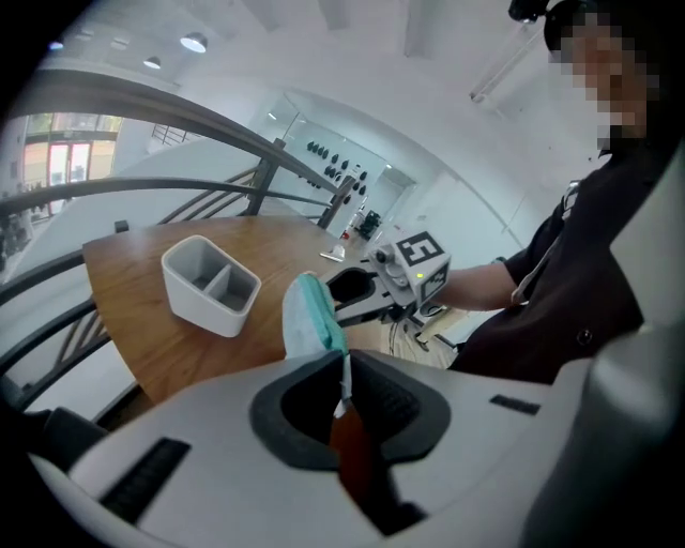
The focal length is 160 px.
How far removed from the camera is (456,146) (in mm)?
1542

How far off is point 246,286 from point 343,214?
3989 millimetres

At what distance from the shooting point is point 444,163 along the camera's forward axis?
1.656 m

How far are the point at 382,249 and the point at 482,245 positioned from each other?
2.641 meters

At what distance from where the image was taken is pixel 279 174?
378.2 cm

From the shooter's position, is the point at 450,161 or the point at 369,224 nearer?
the point at 450,161

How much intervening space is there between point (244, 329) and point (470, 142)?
9.551 feet

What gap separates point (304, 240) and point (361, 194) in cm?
358.6

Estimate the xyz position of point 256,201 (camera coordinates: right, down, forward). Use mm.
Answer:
(-452, -367, 743)

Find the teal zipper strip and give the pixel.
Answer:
(325, 313)

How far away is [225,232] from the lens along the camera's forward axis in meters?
0.387

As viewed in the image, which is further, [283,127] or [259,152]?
[283,127]

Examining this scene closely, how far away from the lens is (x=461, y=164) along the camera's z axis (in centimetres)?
160.8

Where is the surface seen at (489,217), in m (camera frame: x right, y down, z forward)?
(2.106, -0.780, 1.779)

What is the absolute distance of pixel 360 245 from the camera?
4898 mm

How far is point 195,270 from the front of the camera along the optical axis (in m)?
0.209

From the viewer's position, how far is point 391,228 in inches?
127.21

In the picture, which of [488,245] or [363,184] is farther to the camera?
[363,184]
